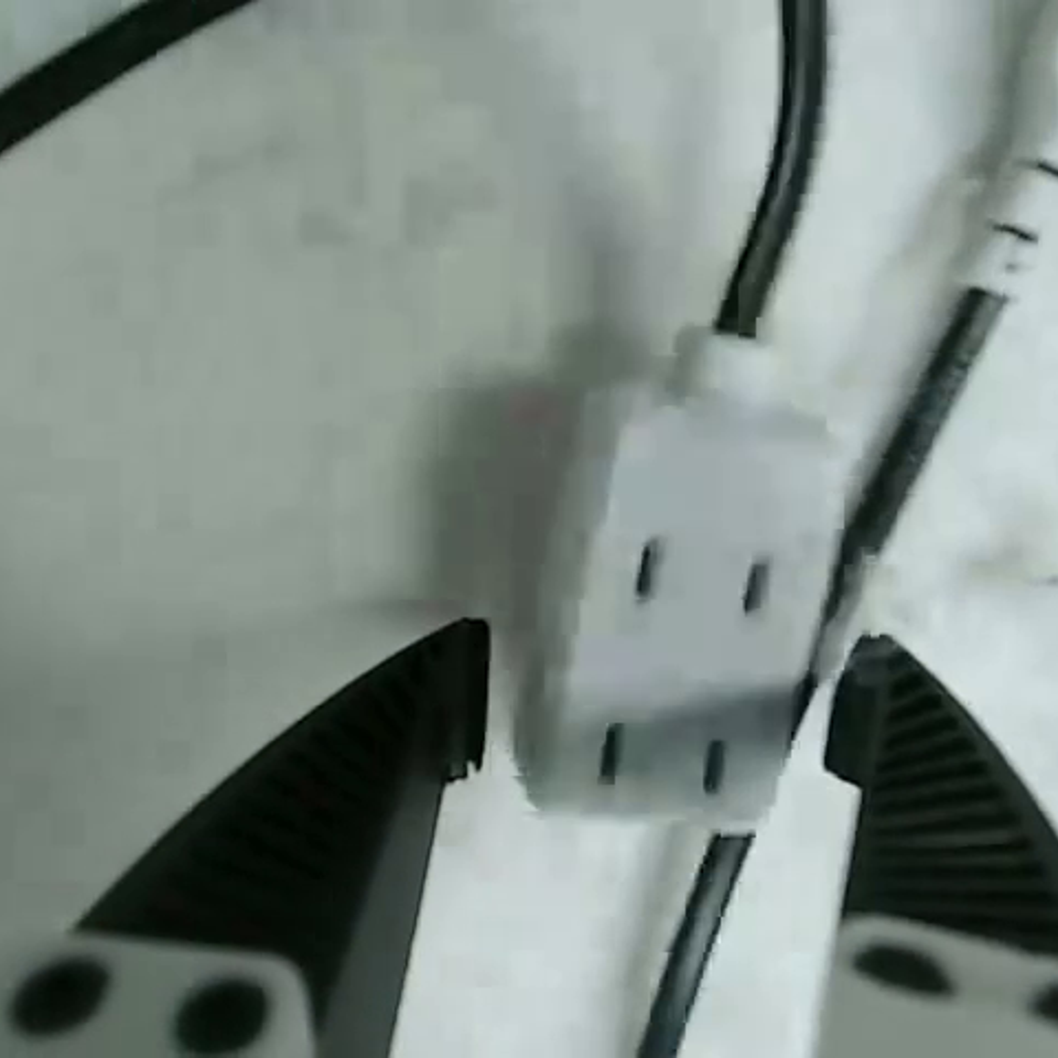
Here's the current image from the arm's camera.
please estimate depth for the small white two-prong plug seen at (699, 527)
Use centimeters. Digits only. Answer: 12
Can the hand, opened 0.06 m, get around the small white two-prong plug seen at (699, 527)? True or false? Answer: True
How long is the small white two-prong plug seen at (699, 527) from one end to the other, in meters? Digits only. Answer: 0.06
